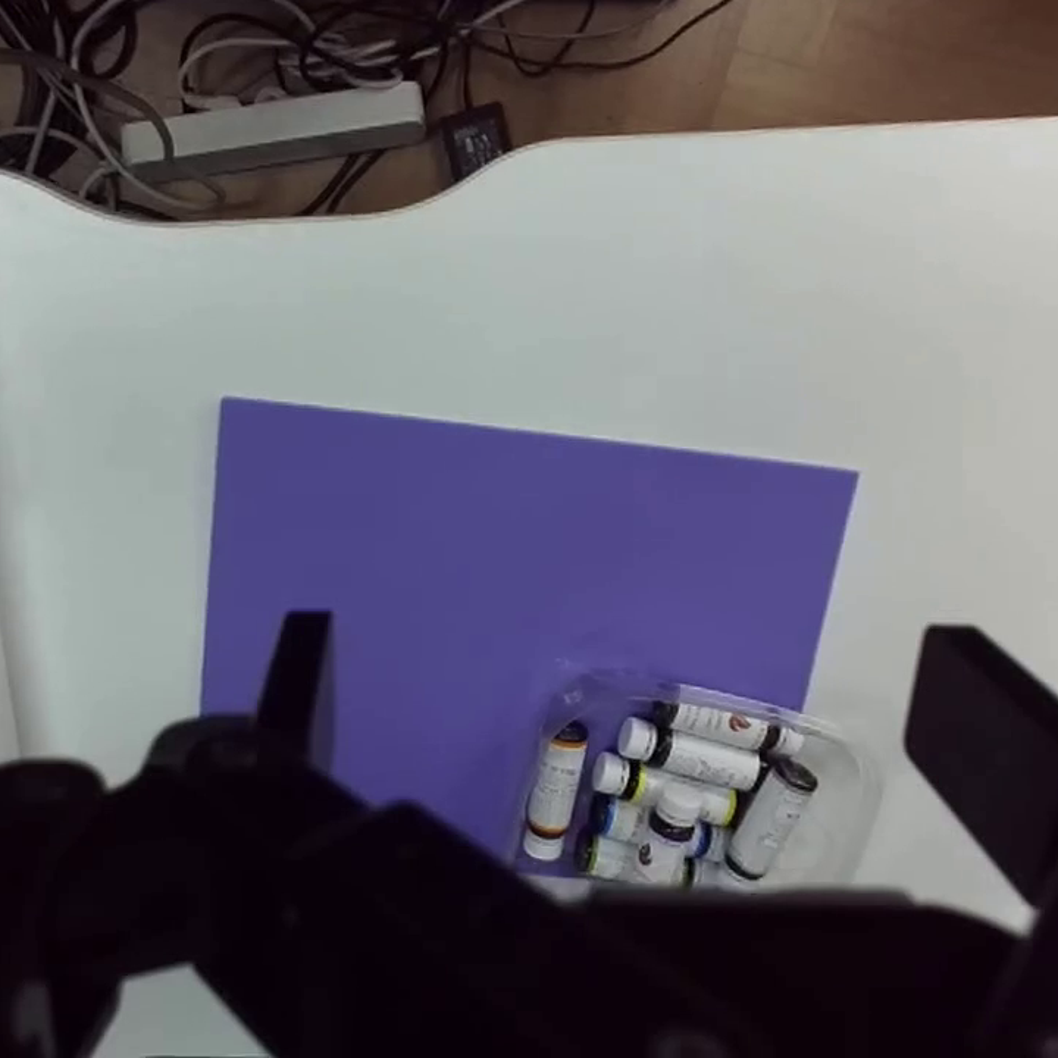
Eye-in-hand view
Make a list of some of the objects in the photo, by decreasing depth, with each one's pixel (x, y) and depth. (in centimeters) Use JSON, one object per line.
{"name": "white power strip", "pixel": [294, 130], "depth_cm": 123.5}
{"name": "clear plastic container", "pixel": [826, 847], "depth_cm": 63.5}
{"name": "small paint bottle", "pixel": [551, 803], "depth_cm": 58.3}
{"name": "small paint bottle", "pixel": [639, 785], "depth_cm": 57.5}
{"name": "small paint bottle", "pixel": [706, 761], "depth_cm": 57.0}
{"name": "purple sheet", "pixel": [463, 572], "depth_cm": 56.9}
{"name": "small paint bottle", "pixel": [669, 832], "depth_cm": 56.9}
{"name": "small paint bottle", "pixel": [716, 725], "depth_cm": 56.6}
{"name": "small paint bottle", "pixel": [772, 816], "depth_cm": 55.8}

